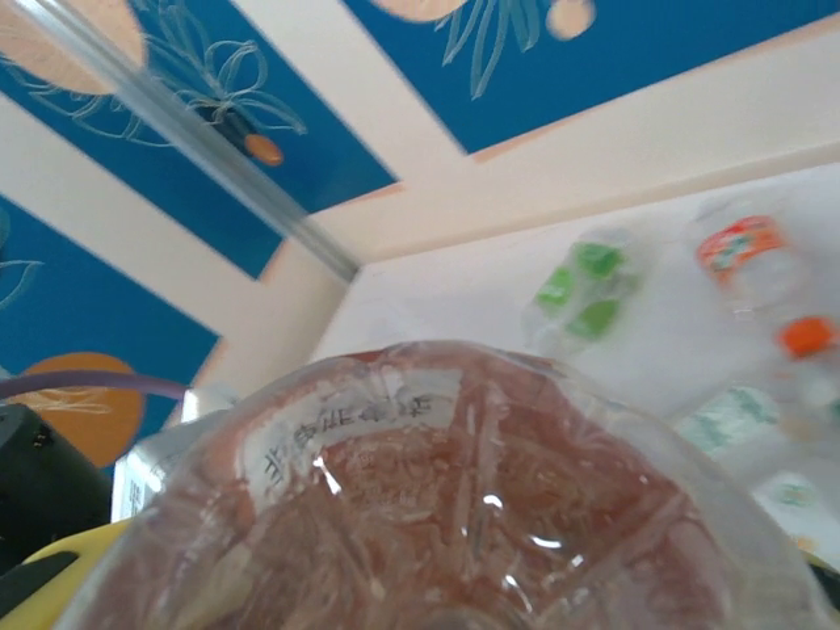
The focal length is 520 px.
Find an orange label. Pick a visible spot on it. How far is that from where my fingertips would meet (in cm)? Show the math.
Where the fingertips would meet: pixel (424, 499), depth ≈ 9.4 cm
Orange label: pixel (725, 252), depth ≈ 38.6 cm
Ahead = object depth - fingertip depth = 38.6 - 9.4 = 29.2 cm
Right of the fingertips ≈ 23.1 cm
Down from the fingertips ≈ -8.1 cm
Straight-line distance = √(ahead² + right² + down²) = √(29.2² + 23.1² + (-8.1)²) = 38.1 cm
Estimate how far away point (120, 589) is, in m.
0.058
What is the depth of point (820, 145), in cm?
43.4
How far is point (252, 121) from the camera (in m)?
0.729
